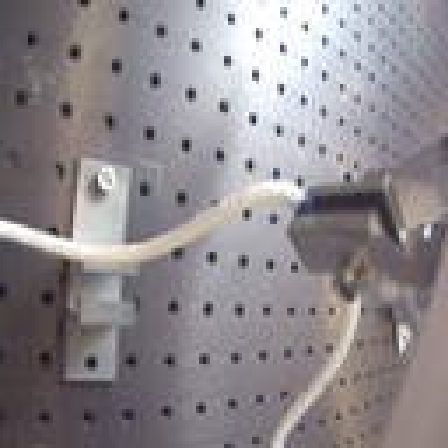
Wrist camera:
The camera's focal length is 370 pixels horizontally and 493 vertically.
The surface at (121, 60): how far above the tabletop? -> Its height is 0.000 m.
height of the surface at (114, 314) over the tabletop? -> It's 0.028 m up.
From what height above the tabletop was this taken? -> It's 0.196 m up.
